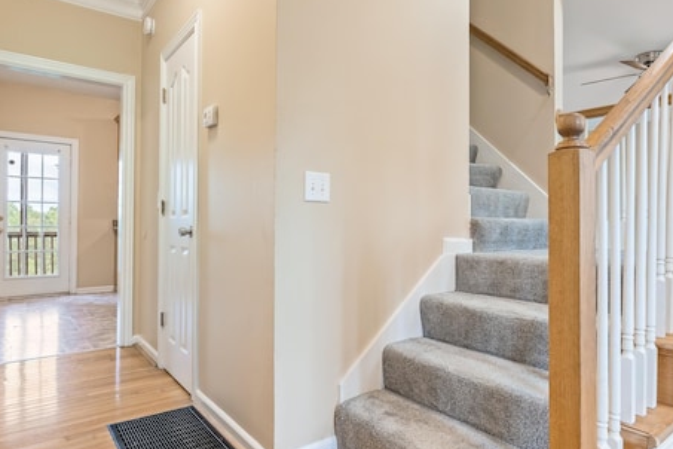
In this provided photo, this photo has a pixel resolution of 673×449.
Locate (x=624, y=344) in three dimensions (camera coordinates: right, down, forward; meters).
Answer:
(0.84, 0.35, 1.23)

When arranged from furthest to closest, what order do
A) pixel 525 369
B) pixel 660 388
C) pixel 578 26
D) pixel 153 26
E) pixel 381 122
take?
1. pixel 578 26
2. pixel 153 26
3. pixel 381 122
4. pixel 525 369
5. pixel 660 388

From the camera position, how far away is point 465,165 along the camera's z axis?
245 centimetres

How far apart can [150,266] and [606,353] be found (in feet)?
10.1

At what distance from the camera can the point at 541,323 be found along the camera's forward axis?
67.1 inches

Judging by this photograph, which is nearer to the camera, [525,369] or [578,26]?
[525,369]

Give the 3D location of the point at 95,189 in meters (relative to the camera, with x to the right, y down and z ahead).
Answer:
(-3.36, -0.50, 6.51)

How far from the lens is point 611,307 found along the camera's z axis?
3.85ft

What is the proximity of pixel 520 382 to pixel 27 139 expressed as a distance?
6583 mm

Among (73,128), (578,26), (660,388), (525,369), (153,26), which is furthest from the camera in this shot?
(73,128)

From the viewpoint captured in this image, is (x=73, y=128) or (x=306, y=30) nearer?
(x=306, y=30)

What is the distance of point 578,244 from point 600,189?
0.19 meters

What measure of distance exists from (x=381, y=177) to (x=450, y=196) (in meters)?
0.52

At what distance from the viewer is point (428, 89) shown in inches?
90.2

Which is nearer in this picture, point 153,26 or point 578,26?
point 153,26

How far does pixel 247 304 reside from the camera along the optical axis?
1.99 metres

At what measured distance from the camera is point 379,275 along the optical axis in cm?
206

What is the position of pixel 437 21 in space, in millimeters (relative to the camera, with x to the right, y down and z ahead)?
(550, -1097, 2340)

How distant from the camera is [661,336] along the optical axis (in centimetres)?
143

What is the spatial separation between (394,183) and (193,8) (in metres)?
1.63

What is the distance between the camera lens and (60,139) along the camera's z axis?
620 cm

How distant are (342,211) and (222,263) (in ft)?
2.31

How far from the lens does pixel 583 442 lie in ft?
3.43
